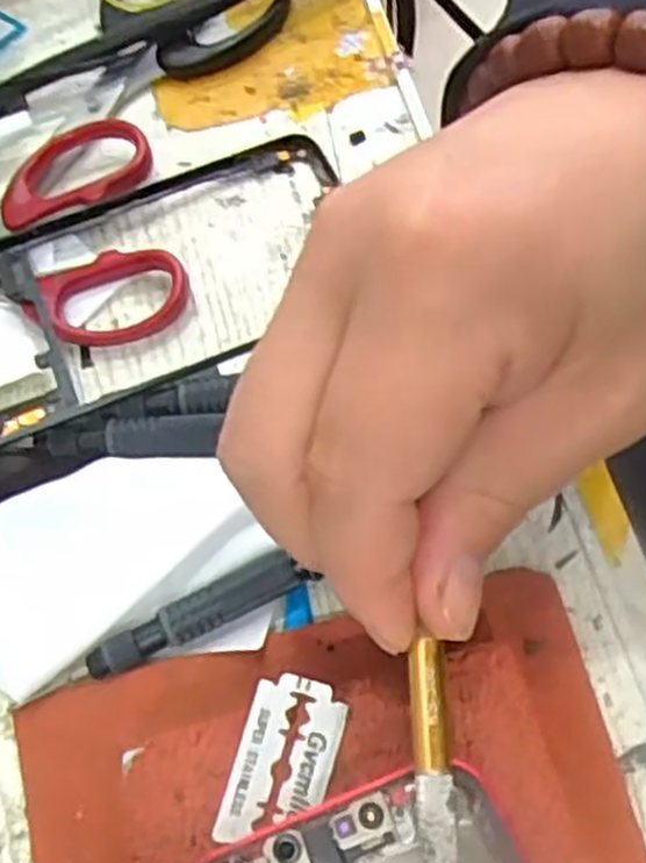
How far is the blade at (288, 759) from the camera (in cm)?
20.9
